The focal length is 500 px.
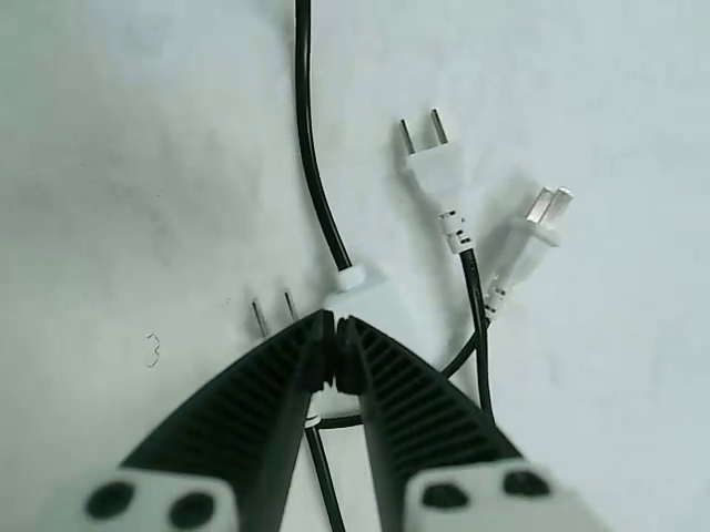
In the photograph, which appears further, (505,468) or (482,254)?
(482,254)

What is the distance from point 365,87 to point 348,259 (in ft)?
0.217

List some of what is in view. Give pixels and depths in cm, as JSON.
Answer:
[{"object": "flat-prong plug", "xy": [526, 242], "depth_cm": 18.6}, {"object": "round-prong plug", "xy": [435, 166], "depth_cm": 18.4}]

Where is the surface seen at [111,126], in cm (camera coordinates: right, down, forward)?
(-9.3, -5.1, 18.5)

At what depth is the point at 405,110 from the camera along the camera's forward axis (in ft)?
0.630

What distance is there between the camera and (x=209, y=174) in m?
0.189

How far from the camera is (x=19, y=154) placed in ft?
0.603

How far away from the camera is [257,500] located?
0.266ft

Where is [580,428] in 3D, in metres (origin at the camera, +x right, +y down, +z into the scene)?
(0.091, 0.069, 0.213)

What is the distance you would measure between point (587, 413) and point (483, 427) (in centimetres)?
14.4

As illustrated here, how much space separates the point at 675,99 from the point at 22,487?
11.82 inches

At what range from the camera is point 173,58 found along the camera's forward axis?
0.184 metres

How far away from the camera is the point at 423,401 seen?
0.099m

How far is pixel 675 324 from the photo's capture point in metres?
0.210

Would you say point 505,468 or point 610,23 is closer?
point 505,468

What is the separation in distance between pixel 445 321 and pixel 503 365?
0.031 metres

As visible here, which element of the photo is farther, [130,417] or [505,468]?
[130,417]

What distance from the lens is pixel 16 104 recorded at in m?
0.182
